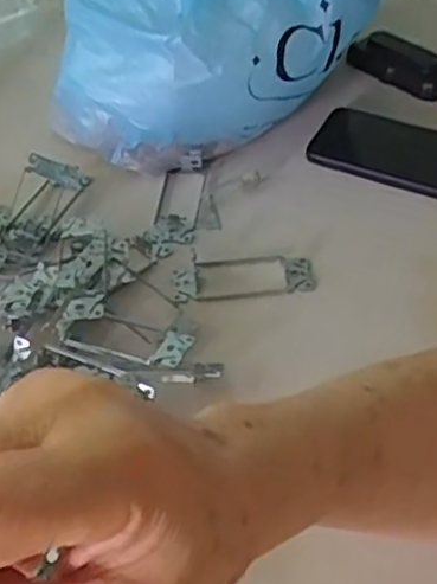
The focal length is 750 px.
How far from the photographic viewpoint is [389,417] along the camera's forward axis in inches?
13.11

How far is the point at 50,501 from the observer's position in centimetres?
18.0

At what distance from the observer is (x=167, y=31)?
58.9 centimetres

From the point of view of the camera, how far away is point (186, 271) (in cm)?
57.9

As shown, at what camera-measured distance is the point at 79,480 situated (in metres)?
0.187

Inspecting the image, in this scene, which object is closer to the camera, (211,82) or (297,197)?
(211,82)

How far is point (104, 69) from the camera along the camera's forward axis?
61.3cm

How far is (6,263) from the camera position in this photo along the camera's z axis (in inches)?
22.81

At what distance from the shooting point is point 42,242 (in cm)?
61.4

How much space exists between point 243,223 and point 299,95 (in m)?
0.119

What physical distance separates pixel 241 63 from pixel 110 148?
0.146 m

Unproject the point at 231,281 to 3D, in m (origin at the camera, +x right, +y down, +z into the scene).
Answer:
(0.010, -0.008, 0.575)

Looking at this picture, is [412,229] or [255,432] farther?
[412,229]

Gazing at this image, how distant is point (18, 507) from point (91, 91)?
507 millimetres

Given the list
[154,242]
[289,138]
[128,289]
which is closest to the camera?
[128,289]

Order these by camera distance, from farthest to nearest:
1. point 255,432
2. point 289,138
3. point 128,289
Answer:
point 289,138 → point 128,289 → point 255,432

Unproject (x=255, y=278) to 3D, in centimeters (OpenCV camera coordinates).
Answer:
(2.8, -1.0, 57.6)

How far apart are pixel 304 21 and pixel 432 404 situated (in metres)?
0.355

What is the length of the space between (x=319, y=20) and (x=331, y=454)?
0.405 metres

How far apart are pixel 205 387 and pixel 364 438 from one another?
0.196 metres

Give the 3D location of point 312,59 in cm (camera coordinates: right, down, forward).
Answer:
(7.5, -18.6, 59.9)

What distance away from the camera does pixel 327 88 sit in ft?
2.344

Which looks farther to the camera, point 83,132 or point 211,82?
point 83,132
